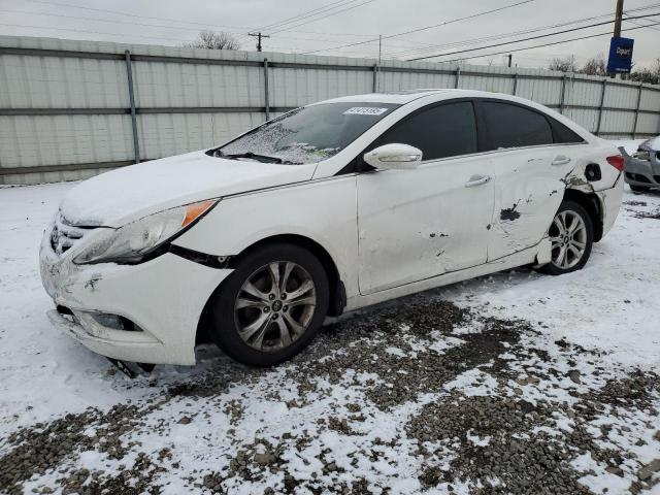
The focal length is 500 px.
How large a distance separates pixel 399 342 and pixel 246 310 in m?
1.04

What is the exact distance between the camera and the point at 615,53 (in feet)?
75.4

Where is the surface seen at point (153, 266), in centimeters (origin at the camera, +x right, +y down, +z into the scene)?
(-85, 9, 240)

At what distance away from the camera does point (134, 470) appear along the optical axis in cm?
208

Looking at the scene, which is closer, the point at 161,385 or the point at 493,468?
the point at 493,468

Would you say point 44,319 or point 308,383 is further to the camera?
point 44,319

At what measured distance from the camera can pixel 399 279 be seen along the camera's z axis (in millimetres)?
3283

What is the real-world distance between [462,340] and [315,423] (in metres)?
1.28

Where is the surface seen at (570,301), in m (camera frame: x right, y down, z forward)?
(1.86, 0.42, 3.85)

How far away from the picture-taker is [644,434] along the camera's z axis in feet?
7.48

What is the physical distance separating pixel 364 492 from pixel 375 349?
1206 mm

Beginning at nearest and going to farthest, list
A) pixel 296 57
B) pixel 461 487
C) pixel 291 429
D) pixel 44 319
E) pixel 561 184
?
pixel 461 487
pixel 291 429
pixel 44 319
pixel 561 184
pixel 296 57

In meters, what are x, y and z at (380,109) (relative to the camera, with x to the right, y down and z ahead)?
(0.34, -0.95, 3.42)

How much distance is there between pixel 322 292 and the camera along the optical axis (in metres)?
2.94

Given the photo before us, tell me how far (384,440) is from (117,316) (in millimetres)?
1430

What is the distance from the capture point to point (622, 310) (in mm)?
3670

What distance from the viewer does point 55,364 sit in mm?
2893

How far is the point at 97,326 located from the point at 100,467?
0.69 metres

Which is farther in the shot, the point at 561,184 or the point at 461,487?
the point at 561,184

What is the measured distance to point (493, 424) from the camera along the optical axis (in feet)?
7.72

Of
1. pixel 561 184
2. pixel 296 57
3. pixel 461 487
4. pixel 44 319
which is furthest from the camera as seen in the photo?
pixel 296 57

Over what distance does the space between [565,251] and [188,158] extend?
10.8ft

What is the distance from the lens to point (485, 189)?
11.9 ft
